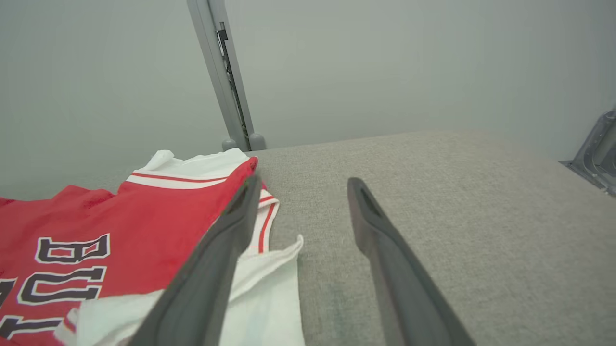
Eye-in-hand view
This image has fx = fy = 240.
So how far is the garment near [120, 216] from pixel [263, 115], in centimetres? Approximately 41.6 cm.
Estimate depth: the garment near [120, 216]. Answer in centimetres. Looks like 21.7 cm.
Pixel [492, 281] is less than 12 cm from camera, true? no
